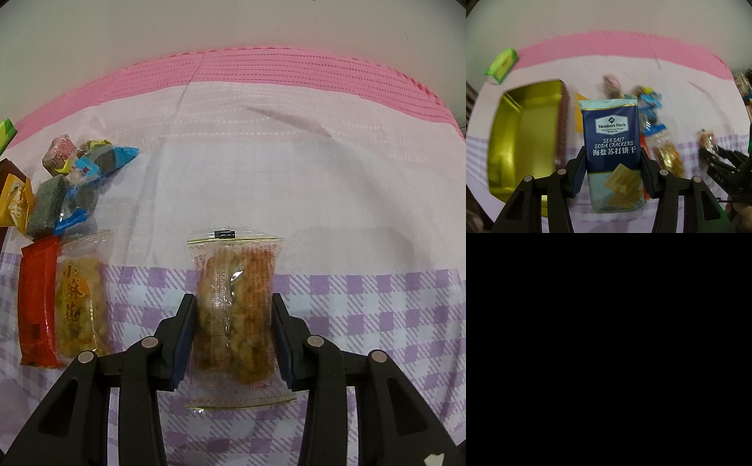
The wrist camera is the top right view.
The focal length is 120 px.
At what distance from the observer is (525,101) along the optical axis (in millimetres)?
236

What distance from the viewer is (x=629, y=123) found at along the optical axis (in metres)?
0.105

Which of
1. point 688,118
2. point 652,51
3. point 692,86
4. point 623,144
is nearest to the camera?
point 623,144

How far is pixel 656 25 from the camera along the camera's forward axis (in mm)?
311

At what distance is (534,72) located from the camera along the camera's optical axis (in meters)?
0.282

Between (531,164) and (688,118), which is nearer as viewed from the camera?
(531,164)

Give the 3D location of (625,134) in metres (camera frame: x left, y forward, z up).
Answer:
(-0.015, 0.103, -0.016)

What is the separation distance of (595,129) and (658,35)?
446mm

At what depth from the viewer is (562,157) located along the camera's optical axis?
169mm

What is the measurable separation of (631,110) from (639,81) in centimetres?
17.8

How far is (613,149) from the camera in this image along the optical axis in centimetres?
10.1

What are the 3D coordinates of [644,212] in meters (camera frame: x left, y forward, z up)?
(-0.060, 0.149, -0.165)

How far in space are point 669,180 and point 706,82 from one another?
381 mm

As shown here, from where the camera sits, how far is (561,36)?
1.147ft

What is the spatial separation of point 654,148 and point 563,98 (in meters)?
0.182

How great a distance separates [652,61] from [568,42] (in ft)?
0.918

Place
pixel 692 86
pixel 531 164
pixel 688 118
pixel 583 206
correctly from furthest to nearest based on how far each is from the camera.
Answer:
1. pixel 692 86
2. pixel 688 118
3. pixel 531 164
4. pixel 583 206

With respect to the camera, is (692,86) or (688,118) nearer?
(688,118)

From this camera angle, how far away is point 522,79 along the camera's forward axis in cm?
27.3

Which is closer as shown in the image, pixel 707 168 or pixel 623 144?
pixel 623 144

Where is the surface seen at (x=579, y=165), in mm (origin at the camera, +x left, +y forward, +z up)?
(23, 85, -38)

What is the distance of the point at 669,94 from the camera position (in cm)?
24.8
